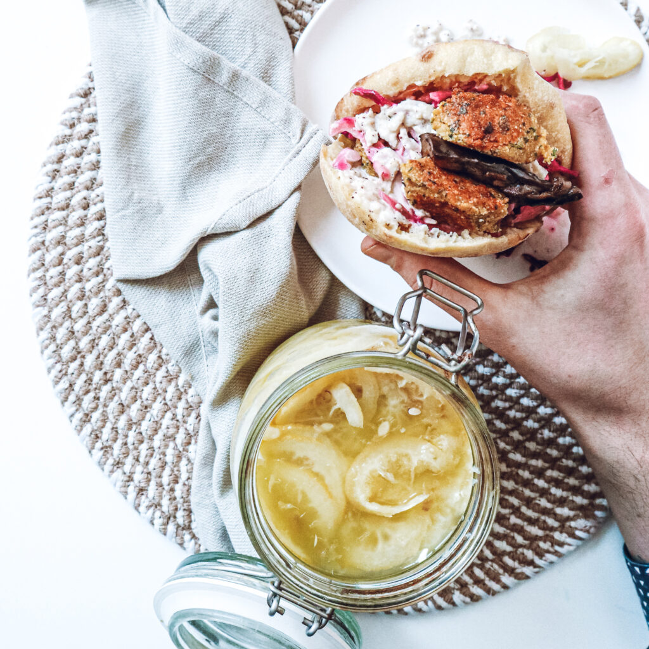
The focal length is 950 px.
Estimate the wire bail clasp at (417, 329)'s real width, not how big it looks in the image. 38 mm.
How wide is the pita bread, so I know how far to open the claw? 104 mm.
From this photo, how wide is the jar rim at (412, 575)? 111 mm.
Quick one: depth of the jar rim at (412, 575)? 416 mm.
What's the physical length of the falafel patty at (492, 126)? 51 mm.
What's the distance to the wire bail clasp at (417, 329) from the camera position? 382 mm.
